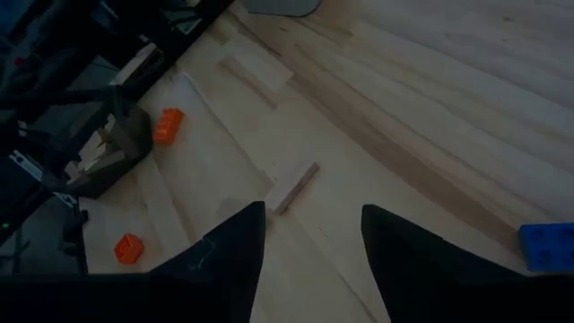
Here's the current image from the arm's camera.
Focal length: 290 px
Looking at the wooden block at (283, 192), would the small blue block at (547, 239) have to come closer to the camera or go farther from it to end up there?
farther
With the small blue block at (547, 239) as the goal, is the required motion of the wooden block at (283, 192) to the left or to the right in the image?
right
